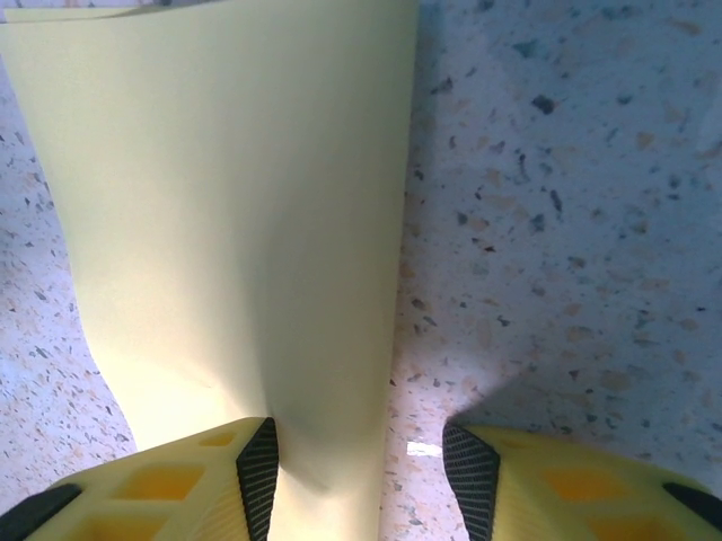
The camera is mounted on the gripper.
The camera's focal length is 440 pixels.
Compute the depth of the surface at (382,407) in camera coordinates. (in cm)
Answer: 9.4
What's the range from the camera to the paper near (226,203) in cm?
Answer: 8.3
Say which is more distant from the camera: the surface at (342,467) or the surface at (466,124).
Answer: surface at (342,467)
Depth to the surface at (686,330), please. (in cm)
Answer: 6.4
Report the depth value at the surface at (234,272). (in cm)
Answer: 9.0
Find the depth of the surface at (469,485). (in cm)
Answer: 8.8
what depth is the surface at (443,354) at
(in cm)
Answer: 8.2
